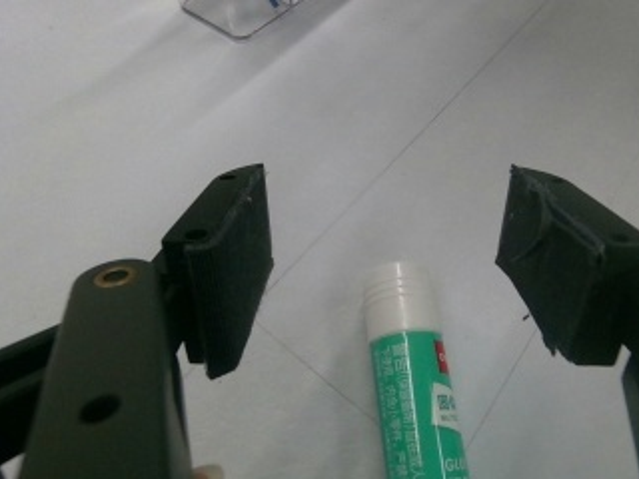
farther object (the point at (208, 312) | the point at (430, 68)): the point at (430, 68)
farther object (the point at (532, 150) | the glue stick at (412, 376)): the point at (532, 150)
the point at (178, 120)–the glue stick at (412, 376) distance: 172 millimeters
